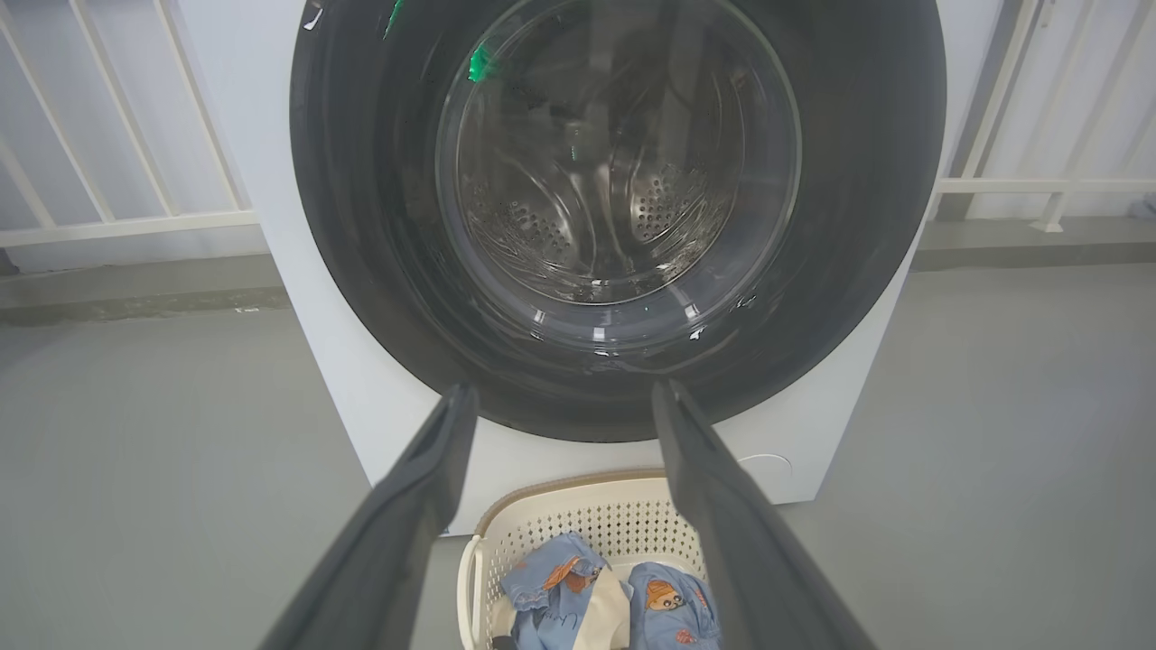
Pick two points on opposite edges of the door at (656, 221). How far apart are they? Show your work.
Real span ≈ 47.6 cm
Opposite edges: (309, 221), (919, 221)
Span in the image = 919 - 309 = 610 px
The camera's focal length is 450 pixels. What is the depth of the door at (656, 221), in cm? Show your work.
Depth = focal length * real span / span in the image = 450 * 47.6 / 610 = 35.1 cm
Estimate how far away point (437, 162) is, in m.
0.36
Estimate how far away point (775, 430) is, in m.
0.54
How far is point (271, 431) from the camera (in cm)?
81.5
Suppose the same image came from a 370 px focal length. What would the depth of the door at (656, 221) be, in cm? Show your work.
Depth = focal length * real span / span in the image = 370 * 47.6 / 610 = 28.9 cm
